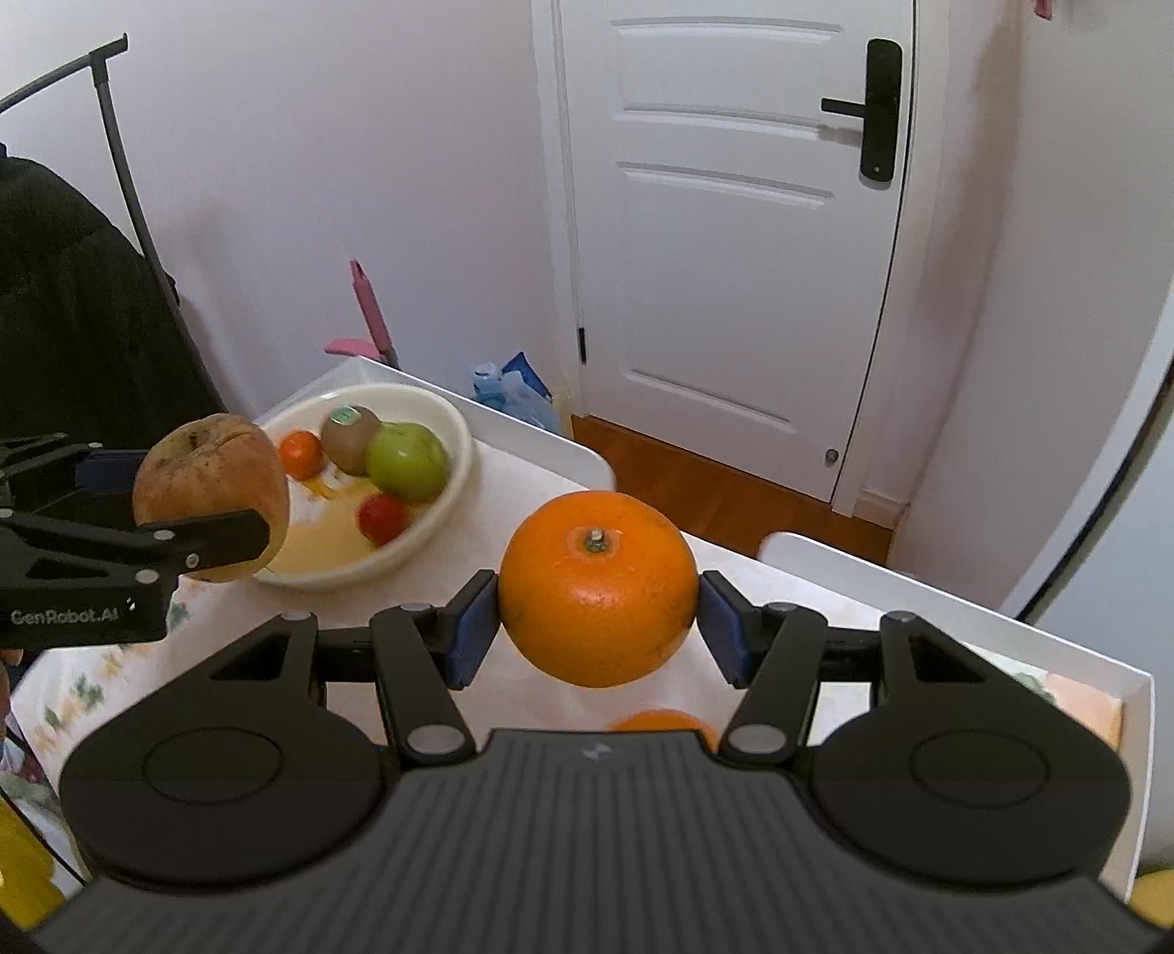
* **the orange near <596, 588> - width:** 5 cm.
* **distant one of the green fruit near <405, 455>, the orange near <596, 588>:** The green fruit.
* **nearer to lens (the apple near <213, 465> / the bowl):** The apple.
